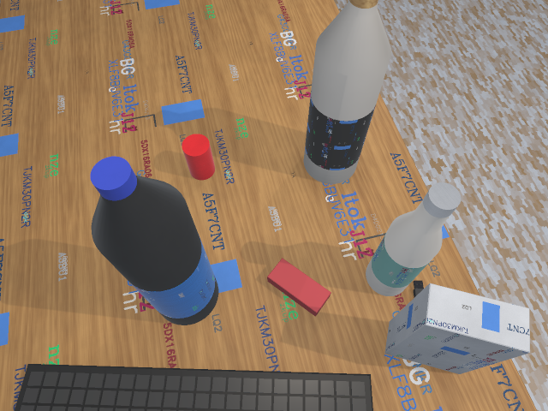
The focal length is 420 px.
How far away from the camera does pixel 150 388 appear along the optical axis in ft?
1.68

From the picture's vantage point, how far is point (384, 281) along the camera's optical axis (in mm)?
541

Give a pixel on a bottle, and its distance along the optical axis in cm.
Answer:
(152, 241), 35.2 cm

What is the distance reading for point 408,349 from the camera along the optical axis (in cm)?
49.5

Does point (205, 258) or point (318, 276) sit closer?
point (205, 258)

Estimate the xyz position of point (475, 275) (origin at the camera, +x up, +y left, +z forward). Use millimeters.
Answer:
(-240, -693, 1430)

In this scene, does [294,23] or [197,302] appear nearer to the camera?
[197,302]

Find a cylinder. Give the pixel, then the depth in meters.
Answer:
(199, 156), 0.616 meters

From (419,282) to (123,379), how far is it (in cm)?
41.2

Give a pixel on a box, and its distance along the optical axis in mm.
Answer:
(458, 330), 394 mm

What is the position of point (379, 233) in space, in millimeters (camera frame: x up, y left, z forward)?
(-42, -160, 628)

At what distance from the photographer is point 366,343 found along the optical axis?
0.55 metres

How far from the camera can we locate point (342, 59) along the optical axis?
459 mm

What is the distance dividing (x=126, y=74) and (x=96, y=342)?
0.49 metres

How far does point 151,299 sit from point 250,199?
24.7cm

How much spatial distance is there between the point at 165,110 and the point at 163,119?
0.77 inches

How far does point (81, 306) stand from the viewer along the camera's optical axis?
57.6 centimetres

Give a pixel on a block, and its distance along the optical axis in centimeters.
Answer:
[299,287], 56.6 centimeters

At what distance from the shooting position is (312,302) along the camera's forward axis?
0.56 meters

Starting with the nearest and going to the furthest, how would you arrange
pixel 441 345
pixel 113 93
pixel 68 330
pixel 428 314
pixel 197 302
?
pixel 428 314 < pixel 441 345 < pixel 197 302 < pixel 68 330 < pixel 113 93

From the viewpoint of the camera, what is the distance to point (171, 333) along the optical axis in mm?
558
